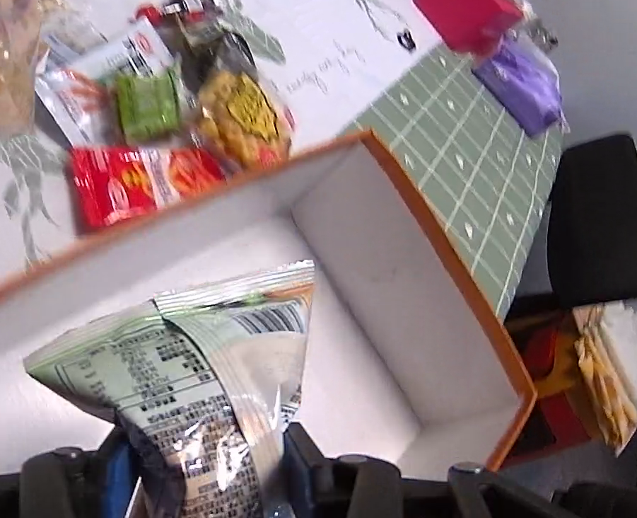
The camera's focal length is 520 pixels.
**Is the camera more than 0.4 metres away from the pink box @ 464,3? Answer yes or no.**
Yes.

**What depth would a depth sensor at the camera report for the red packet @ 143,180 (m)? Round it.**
0.34 metres.

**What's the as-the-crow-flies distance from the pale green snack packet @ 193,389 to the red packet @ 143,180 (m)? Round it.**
0.25 metres.

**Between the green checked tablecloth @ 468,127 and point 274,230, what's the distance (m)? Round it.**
0.40 metres.

